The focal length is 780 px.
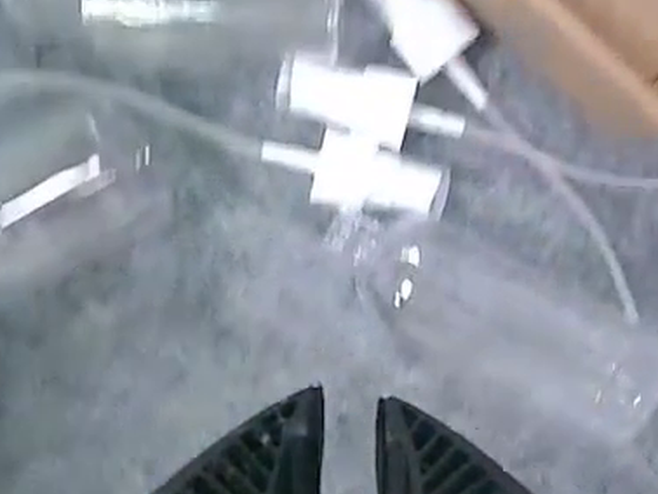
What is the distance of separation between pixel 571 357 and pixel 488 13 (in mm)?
118

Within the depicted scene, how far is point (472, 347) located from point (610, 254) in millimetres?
57

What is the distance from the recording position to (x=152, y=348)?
0.878ft

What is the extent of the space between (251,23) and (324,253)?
7.7 cm

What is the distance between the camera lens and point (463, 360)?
26.5 cm

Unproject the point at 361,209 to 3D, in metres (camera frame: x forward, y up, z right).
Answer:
(0.262, 0.012, 0.011)

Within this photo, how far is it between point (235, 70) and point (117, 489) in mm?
146

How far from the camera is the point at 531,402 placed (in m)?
0.265

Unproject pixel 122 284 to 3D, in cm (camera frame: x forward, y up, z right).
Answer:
(26.7, -1.3, -6.7)

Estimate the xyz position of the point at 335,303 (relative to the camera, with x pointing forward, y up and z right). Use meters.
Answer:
(0.265, -0.019, 0.002)

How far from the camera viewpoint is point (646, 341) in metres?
0.263

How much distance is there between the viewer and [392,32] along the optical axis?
0.252 metres

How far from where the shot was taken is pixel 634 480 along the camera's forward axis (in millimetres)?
266

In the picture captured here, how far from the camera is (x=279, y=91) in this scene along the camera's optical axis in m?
0.263

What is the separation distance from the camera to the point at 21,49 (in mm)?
267

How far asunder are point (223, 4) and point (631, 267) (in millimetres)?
161

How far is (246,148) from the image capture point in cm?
26.3
